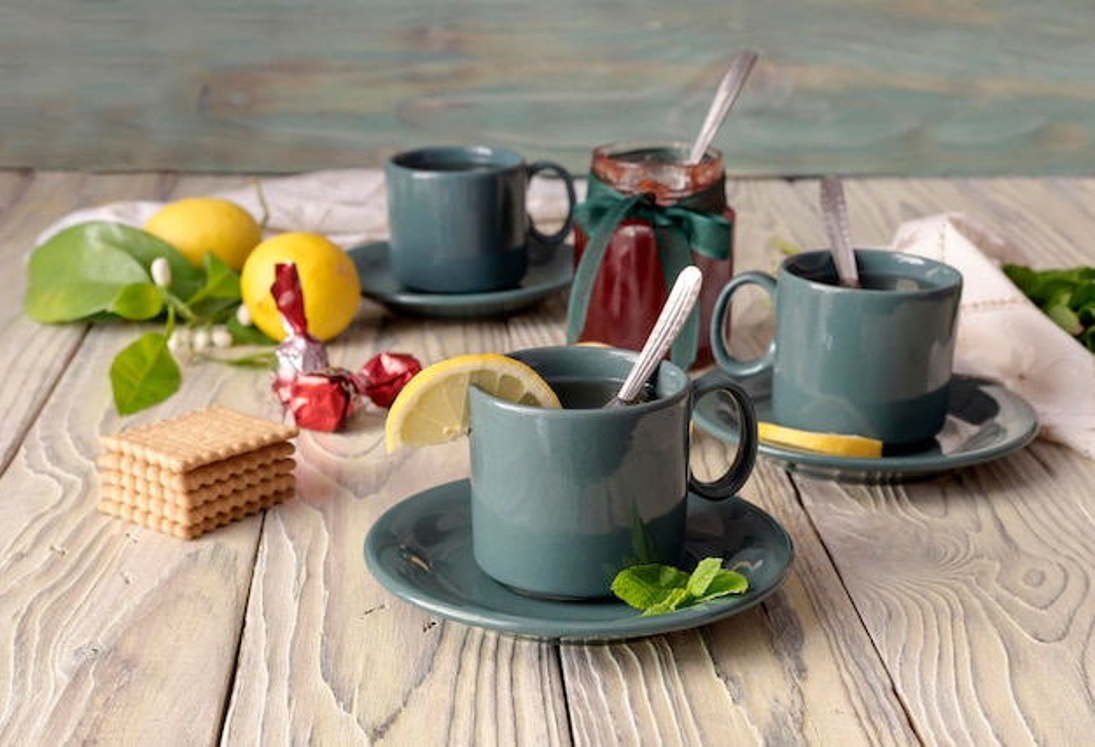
Does the teal saucer at (481, 602) fall at a range of less than 1000 mm from the camera? Return a boolean.
true

Can you see whether the glass jar of jam at (649, 244) or the square waffle cookie at (196, 471) is farther from the camera? Tell me briefly.
the glass jar of jam

Answer this for the image: the teal ceramic cup at (592, 473) closer to the camera than the teal ribbon on jar at (670, 244)? Return a boolean.
true

how far the spot at pixel (686, 586) from the teal ceramic cup at (592, 473)
Tell me briefly.
It comes to 52 mm.

The spot at pixel (859, 404): more than 2000 mm from the lens or not? Return a boolean.
false

Am I right that the spot at pixel (686, 586) is closer to the camera than the spot at pixel (606, 324), or not? Return a boolean.
true

